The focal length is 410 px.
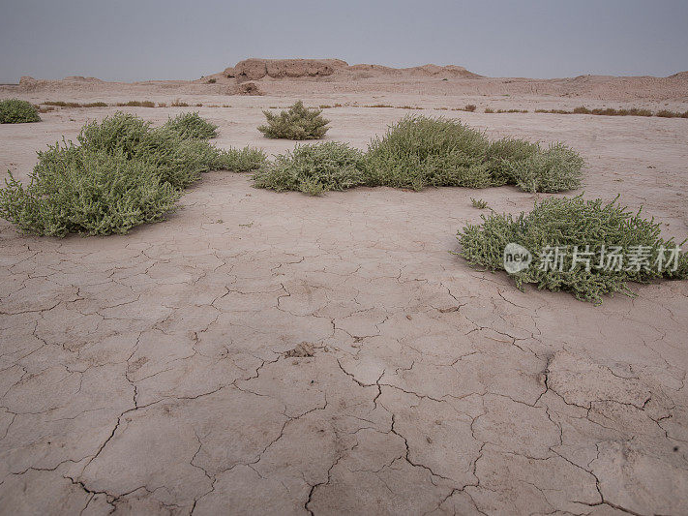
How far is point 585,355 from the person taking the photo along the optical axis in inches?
105

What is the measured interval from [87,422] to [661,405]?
2.96 m

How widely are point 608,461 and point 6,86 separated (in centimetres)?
4988

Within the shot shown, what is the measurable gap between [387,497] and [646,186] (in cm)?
741

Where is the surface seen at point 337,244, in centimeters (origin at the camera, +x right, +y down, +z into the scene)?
(-8, -14, 432)

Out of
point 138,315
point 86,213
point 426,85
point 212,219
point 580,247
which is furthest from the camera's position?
point 426,85

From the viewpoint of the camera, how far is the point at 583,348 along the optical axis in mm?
2737

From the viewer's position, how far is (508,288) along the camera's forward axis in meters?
3.51

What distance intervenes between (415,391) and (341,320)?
0.82m

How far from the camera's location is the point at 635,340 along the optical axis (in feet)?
9.28

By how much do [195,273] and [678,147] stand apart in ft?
39.9

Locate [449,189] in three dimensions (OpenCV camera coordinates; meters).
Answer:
(1.71, -1.12, 6.72)

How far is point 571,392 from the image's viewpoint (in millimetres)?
2332

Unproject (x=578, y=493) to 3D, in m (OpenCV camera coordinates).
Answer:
(0.99, 1.00, 1.77)

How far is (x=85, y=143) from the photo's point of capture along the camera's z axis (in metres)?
5.82

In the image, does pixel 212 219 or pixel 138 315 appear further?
pixel 212 219

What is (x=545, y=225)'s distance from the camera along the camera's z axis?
3.64 metres

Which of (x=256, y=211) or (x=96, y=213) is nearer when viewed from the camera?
(x=96, y=213)

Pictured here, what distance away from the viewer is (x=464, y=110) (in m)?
19.2

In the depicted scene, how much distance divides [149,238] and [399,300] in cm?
279

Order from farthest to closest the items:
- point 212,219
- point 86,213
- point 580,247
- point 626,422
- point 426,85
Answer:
point 426,85 > point 212,219 > point 86,213 > point 580,247 > point 626,422

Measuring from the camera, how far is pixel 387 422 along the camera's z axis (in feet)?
6.84

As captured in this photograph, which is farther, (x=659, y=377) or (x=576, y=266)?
(x=576, y=266)
